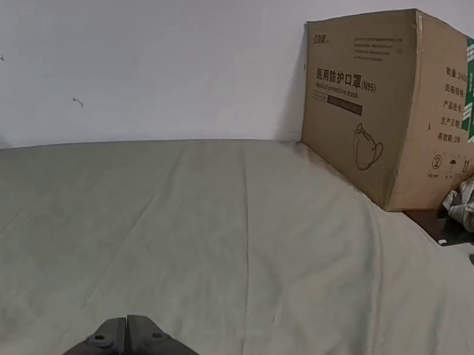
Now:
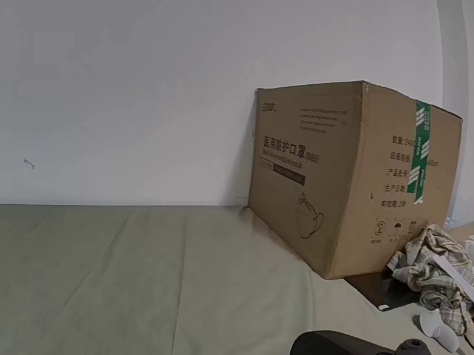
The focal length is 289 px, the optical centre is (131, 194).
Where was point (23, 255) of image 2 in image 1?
[81, 186]
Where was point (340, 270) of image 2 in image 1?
[399, 203]
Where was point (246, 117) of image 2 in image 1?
[297, 49]
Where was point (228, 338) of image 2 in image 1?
[300, 258]
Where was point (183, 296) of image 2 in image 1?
[251, 218]
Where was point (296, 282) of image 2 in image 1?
[358, 210]
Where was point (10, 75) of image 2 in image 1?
[52, 15]
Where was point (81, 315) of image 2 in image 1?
[150, 237]
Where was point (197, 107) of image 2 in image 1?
[247, 39]
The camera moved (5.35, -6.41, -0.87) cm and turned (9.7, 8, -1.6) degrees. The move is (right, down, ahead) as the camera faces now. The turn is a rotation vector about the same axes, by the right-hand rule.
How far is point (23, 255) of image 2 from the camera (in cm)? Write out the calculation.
In image 1: (81, 186)
Lens distortion: too large to triangulate
Estimated depth ≈ 72.7 cm
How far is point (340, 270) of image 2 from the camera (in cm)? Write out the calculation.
In image 1: (399, 203)
Lens distortion: too large to triangulate
Estimated depth ≈ 60.7 cm
